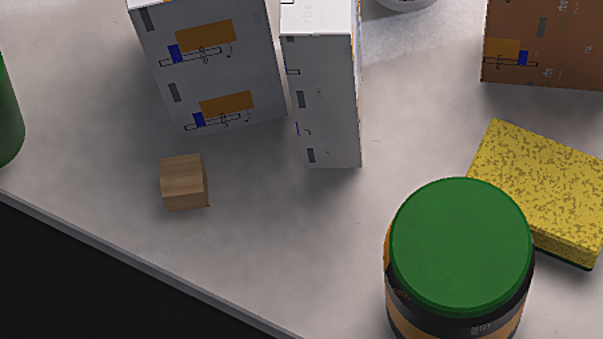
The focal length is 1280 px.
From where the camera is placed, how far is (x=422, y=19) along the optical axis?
2.824ft

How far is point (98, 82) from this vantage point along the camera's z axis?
86.1 cm

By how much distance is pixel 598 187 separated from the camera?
0.77 meters

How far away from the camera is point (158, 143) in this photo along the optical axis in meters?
0.84

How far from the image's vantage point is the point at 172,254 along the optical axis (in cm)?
81.1

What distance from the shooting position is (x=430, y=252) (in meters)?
0.68

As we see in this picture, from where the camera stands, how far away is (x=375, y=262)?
2.618ft

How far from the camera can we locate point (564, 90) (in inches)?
32.78
